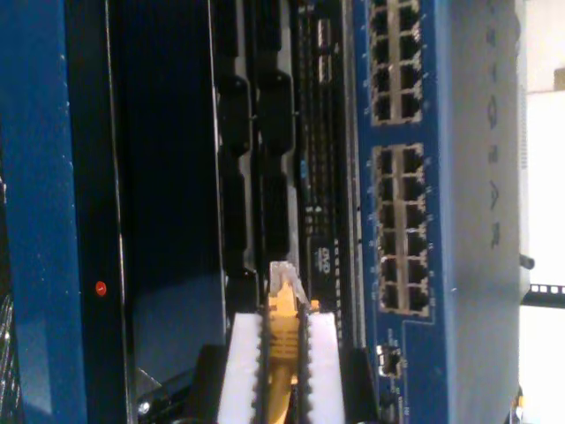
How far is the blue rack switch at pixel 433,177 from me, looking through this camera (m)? 0.270 metres
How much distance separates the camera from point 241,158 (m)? 0.311 metres
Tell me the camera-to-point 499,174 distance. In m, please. 0.390 metres
